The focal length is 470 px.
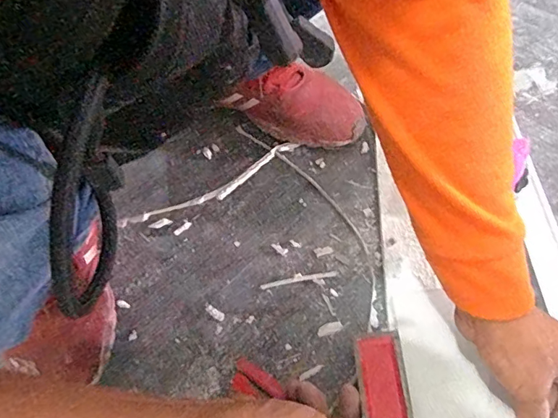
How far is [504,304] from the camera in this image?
0.988ft

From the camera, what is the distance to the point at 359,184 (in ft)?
1.761

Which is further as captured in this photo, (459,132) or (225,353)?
(225,353)

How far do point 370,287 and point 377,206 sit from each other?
0.318ft

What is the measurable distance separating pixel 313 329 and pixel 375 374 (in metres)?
0.082

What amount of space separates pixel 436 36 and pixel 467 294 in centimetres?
17.3

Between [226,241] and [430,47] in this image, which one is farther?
[226,241]

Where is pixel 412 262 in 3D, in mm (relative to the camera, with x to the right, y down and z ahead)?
(137, 55, 462)

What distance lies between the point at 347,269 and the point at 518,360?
0.200 metres

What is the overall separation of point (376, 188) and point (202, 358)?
261 millimetres

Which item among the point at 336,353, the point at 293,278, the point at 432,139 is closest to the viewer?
the point at 432,139

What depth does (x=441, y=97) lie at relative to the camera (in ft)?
0.827

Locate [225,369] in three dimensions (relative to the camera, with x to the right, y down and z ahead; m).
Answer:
(-0.049, 0.152, 0.441)

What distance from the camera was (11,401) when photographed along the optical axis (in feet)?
0.947

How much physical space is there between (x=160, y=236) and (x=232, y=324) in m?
0.136

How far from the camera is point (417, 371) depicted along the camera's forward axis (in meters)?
0.389

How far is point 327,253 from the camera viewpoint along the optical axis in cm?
49.2

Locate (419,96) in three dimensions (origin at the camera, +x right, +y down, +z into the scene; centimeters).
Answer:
(7.9, -6.2, 25.7)

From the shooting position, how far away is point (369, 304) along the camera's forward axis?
0.453 m

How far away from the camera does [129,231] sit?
0.535 meters

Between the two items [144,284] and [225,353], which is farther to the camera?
[144,284]

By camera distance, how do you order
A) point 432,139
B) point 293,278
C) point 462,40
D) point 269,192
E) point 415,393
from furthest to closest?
point 269,192 → point 293,278 → point 415,393 → point 432,139 → point 462,40

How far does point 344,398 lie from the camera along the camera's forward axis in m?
0.387
